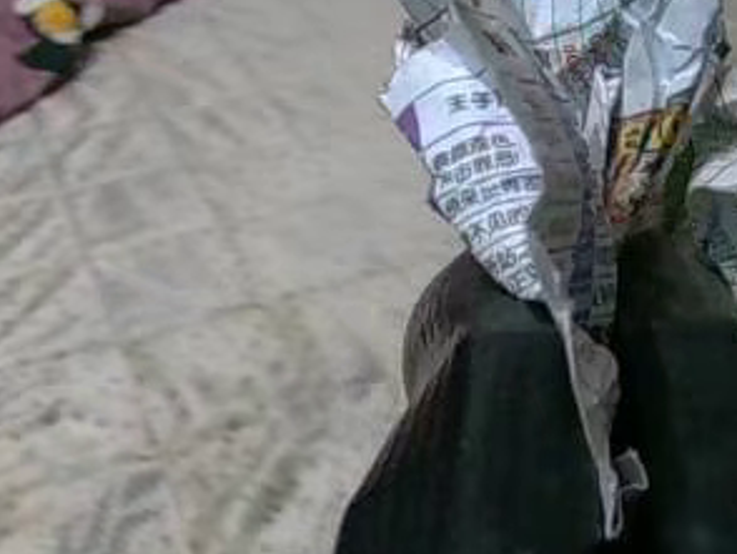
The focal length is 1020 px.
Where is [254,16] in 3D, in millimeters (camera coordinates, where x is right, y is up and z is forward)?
(-114, 265, 1047)

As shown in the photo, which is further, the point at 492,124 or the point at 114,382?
the point at 114,382

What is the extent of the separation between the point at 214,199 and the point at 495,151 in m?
0.734

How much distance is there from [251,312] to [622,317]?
2.061 feet

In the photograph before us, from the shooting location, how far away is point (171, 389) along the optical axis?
2.120ft

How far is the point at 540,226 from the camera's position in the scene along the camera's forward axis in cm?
7.5

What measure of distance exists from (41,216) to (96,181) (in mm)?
54

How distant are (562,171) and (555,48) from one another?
0.048ft

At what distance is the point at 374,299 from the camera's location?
704 millimetres

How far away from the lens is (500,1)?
0.089 metres

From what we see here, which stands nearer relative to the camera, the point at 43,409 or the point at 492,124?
the point at 492,124

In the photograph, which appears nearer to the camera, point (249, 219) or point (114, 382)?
point (114, 382)

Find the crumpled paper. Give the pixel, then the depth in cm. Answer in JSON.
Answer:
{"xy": [567, 101], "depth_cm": 8.6}

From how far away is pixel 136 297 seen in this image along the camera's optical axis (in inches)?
28.18

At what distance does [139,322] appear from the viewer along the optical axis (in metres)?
0.695

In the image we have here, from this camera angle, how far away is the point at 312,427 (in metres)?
0.616

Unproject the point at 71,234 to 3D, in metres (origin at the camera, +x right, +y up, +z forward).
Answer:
(-0.213, 0.032, 0.772)

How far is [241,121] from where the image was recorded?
0.887 m
